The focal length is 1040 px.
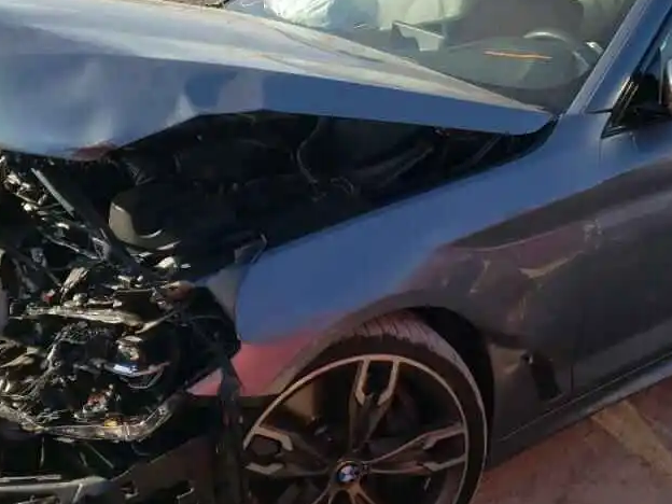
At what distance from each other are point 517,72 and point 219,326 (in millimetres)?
1319

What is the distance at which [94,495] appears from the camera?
78.6 inches

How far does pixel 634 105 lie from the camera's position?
2911 mm

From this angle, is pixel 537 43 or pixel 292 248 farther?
pixel 537 43

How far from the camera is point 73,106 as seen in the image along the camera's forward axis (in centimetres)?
215

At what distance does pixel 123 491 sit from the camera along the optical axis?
6.63ft

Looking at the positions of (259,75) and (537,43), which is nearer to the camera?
(259,75)

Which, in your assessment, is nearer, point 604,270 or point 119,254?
point 119,254

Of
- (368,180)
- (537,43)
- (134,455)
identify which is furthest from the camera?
(537,43)

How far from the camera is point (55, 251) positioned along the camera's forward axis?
2493 mm

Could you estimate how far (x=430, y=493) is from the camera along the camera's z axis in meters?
2.73

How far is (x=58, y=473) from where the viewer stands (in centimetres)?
211

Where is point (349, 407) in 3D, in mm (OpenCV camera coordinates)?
(33, 364, 2499)

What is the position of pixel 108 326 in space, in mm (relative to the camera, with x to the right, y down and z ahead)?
(-471, 153, 2199)

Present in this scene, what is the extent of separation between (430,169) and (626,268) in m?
0.72

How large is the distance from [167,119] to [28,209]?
552 mm

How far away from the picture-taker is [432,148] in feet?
8.64

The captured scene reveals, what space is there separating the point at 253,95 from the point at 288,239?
0.32 m

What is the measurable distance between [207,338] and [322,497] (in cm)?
58

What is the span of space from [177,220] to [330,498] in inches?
30.2

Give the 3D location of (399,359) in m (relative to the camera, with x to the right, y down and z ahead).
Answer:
(0.15, 0.25, 2.48)

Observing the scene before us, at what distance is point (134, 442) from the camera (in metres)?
2.07

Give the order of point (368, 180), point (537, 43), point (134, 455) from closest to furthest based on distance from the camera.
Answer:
point (134, 455), point (368, 180), point (537, 43)
